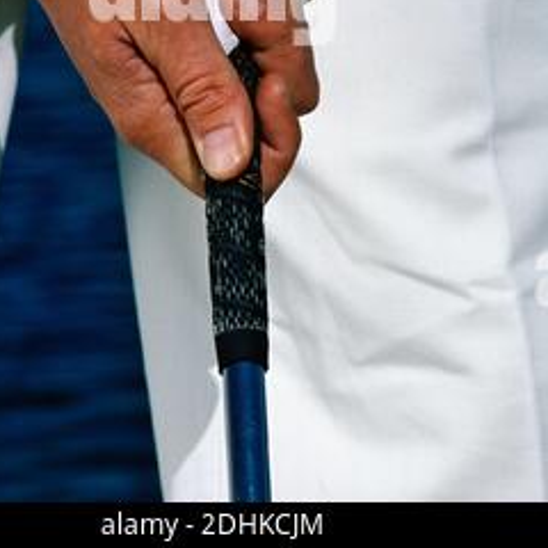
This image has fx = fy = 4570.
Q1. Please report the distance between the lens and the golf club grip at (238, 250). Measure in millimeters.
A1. About 1631 millimeters from the camera.

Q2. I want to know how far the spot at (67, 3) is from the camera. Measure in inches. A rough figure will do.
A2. 64 inches.

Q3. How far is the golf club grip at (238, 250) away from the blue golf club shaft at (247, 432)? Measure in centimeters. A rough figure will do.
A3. That's roughly 7 centimeters.

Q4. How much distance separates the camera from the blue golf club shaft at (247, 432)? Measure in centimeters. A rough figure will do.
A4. Roughly 163 centimeters.

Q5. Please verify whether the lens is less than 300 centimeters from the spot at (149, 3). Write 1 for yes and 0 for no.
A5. 1

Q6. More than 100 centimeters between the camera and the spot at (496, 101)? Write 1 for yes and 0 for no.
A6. 1

